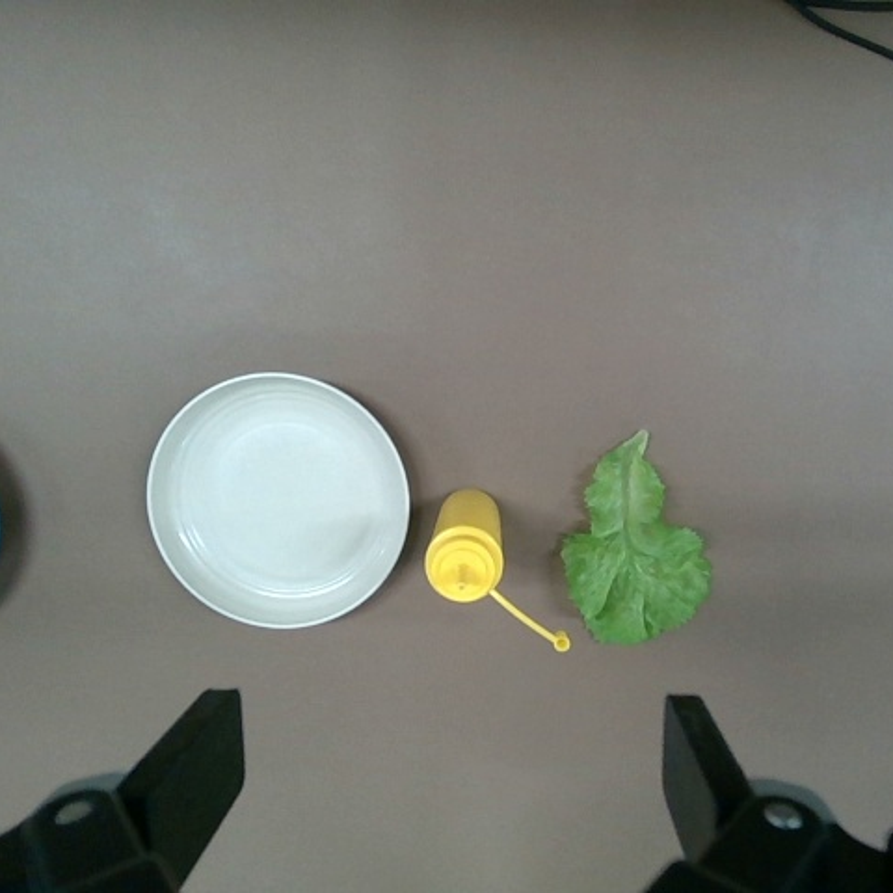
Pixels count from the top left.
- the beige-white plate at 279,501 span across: 198 mm.
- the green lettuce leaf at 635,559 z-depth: 572 mm.
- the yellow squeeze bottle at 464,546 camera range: 431 mm.
